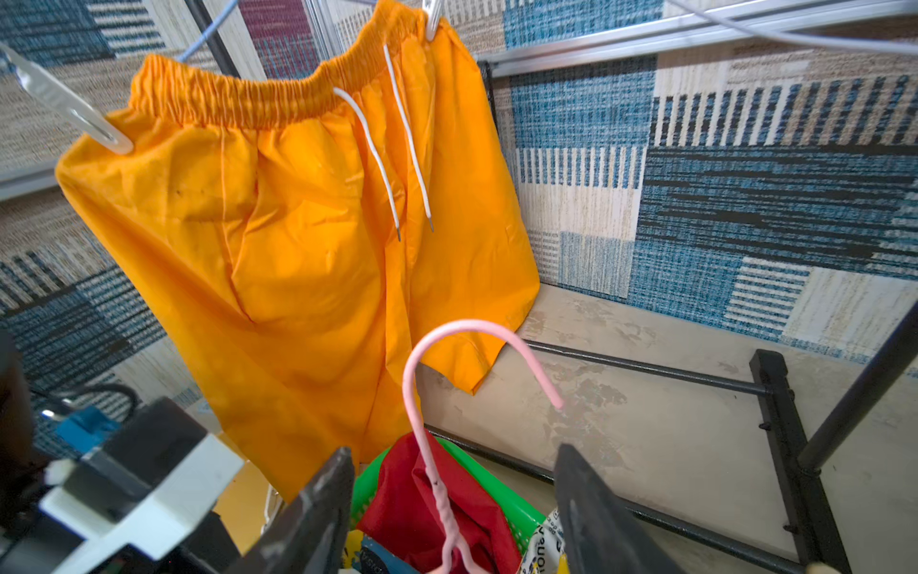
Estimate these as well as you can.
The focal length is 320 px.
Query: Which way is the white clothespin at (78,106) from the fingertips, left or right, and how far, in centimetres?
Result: Left 24.8 centimeters.
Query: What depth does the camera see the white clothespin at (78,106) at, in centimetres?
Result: 21.1 centimeters.
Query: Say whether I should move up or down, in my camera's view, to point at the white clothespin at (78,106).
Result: Up.
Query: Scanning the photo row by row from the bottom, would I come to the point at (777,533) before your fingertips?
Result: Yes.
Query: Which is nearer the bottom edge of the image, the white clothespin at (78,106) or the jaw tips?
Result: The jaw tips.
